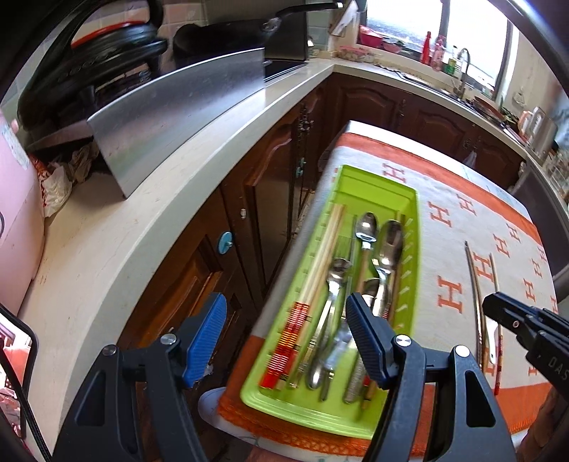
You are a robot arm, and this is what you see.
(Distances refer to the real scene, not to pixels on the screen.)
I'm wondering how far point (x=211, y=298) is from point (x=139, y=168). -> about 6.2 inches
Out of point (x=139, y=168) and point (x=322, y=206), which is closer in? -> point (x=139, y=168)
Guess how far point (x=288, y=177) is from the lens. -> about 23.9 inches
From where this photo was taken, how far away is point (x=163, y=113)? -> about 6.8 inches
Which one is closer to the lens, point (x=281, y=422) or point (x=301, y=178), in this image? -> point (x=281, y=422)
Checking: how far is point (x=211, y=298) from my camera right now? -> about 4.2 inches
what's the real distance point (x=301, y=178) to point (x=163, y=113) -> about 25.2 inches
